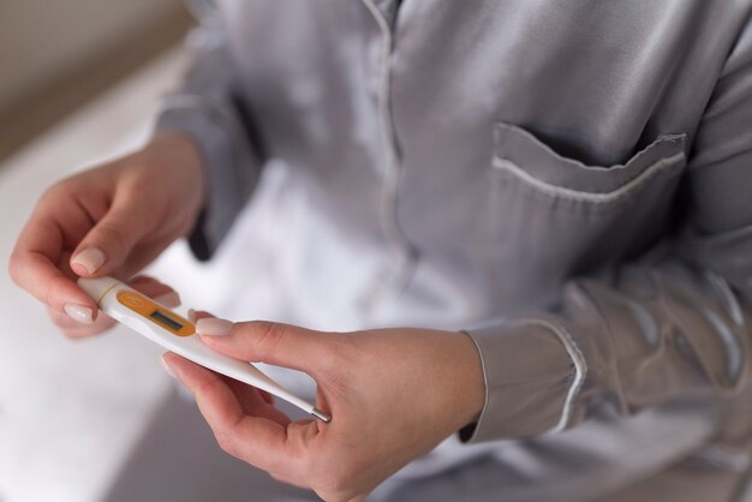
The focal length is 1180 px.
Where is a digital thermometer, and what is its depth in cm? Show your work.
Position in the image: (179, 335)
Opposite edges: (78, 280), (330, 419)
Apparent span = √((330 − 78)² + (419 − 280)²) = 288 px
Real span ≈ 12.9 cm
Depth = focal length × real span / apparent span = 1180 × 12.9 / 288 = 52.9 cm
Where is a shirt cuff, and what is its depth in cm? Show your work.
Position in the image: (216, 162)
Opposite edges: (198, 95), (213, 254)
Apparent span = √((213 − 198)² + (254 − 95)²) = 160 px
Real span ≈ 9.4 cm
Depth = focal length × real span / apparent span = 1180 × 9.4 / 160 = 69.3 cm
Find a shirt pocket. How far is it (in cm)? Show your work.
Position in the image: (573, 211)
Opposite edges: (491, 240), (684, 168)
Apparent span = √((684 − 491)² + (240 − 168)²) = 206 px
Real span ≈ 10.2 cm
Depth = focal length × real span / apparent span = 1180 × 10.2 / 206 = 58.4 cm
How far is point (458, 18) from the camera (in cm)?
54.6
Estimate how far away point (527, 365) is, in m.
0.55
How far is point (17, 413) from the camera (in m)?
0.70
